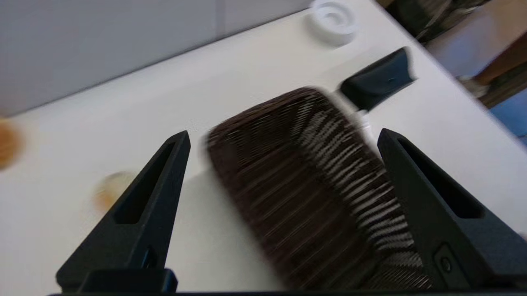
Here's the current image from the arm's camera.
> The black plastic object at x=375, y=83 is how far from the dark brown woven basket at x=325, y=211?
That's roughly 10.2 inches.
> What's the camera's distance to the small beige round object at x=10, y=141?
About 13.9 inches from the camera.
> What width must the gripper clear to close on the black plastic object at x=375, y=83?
Maybe 2.8 inches.
